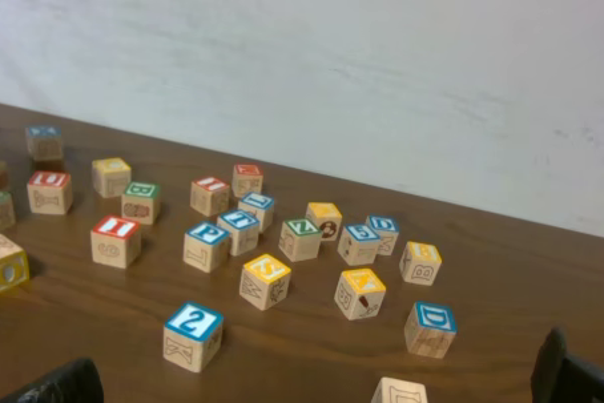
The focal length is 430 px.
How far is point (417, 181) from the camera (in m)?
0.610
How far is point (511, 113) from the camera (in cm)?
55.7
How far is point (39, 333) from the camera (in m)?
0.294
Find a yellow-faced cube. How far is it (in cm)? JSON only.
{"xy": [265, 279], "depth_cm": 34.3}
